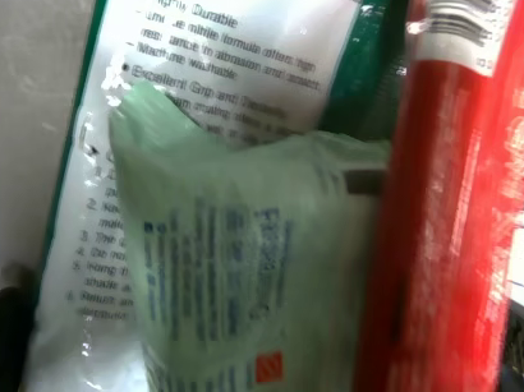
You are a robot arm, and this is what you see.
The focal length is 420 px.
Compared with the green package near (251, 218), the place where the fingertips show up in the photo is lower.
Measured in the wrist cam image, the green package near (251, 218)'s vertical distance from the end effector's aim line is 34 millimeters up.
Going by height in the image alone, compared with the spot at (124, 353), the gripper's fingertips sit higher.
